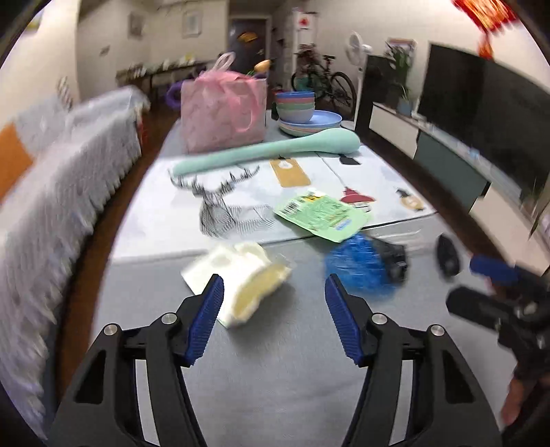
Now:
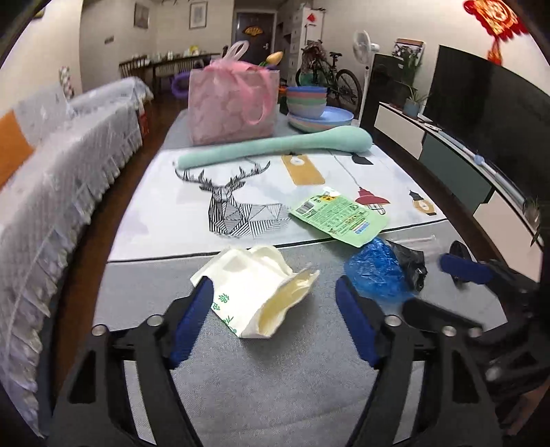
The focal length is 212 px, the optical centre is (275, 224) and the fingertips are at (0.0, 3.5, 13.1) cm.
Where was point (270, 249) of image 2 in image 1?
[255, 247]
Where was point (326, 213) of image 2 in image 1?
[309, 212]
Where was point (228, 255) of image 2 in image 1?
[216, 254]
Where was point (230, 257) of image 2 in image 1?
[218, 255]
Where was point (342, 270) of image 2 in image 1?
[322, 265]
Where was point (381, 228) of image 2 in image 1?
[363, 225]
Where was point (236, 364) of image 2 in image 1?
[221, 351]
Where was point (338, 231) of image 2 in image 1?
[319, 228]
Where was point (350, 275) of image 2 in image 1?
[331, 270]
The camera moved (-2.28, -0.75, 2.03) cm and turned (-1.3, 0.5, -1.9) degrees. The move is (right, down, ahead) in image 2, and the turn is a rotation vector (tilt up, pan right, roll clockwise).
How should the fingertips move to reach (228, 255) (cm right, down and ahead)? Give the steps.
Same point in image 1: (216, 254)
Lens distortion: small
Without the rotation = (216, 254) rotated by (1.3, -0.5, 1.9) degrees = (213, 247)
Parallax in x = 213 − 228 = -15 px
Pixels from centre = 213 − 275 = -62 px
Depth = (focal length × move right − pixels from centre × move ahead) ÷ parallax = (212 × (-2.28) − (-62) × 2.03) ÷ (-15) = (-483.36 − (-125.86)) ÷ (-15) = -357.5 ÷ (-15) = 23.8 cm
Right of the camera ≈ -5.4 cm
Down from the camera ≈ 3.6 cm
Offset = (right, down, depth) − fingertips = (-5.4, 3.6, 23.8) − (0.0, 3.5, 13.1) = (-5.4, 0.1, 10.7) cm
Between the fingers? no
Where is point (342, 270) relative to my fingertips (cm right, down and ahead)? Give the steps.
Same point in image 1: (322, 265)
Lens distortion: too large to triangulate
Depth ≈ 23.9 cm
Right of the camera ≈ 8.0 cm
Down from the camera ≈ 5.5 cm
Offset = (right, down, depth) − fingertips = (8.0, 5.5, 23.9) − (0.0, 3.5, 13.1) = (8.0, 2.0, 10.8) cm
Between the fingers? no
